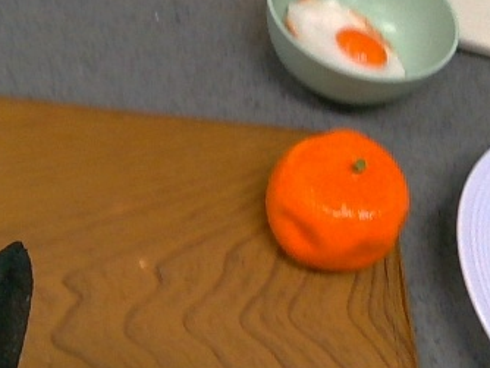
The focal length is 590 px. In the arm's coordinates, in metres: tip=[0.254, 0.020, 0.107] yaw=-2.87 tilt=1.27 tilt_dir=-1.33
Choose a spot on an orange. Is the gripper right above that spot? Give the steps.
Orange: pixel (336, 197)
Where the gripper would land: below the picture
Error right in the picture ≈ 0.066 m
Error up in the picture ≈ 0.130 m
Picture right, in the arm's axes = (cos(yaw), sin(yaw)) = (cos(-2.87), sin(-2.87)) = (-0.963, -0.268)
Picture up, in the arm's axes = (-sin(yaw), cos(yaw)) = (0.268, -0.963)
Move = error right * picture right + error up * picture up = 0.066 * (-0.963, -0.268) + 0.130 * (0.268, -0.963) = (-0.029, -0.143) m
New position = tip + move = (0.254, 0.020) + (-0.029, -0.143) = (0.225, -0.123) m
Distance to move = sqrt((-0.029)^2 + (-0.143)^2) = 0.146 m
Lined up (within 0.02 m)? 0.146 >= 0.02, so no
